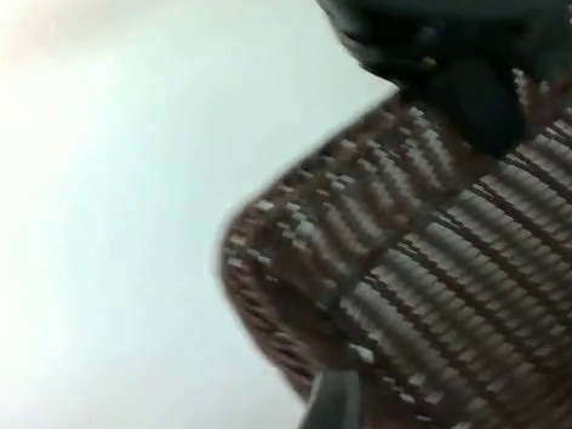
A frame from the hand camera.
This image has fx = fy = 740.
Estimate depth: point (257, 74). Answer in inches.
19.7 inches.

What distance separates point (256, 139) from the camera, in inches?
18.8 inches.

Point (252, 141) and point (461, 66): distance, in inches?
7.6 inches.

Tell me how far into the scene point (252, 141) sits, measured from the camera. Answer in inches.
18.8 inches.

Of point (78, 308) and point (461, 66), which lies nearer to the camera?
Point (461, 66).

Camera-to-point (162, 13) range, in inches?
21.0 inches.

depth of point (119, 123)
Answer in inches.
19.4 inches.

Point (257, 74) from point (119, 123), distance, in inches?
3.8 inches.

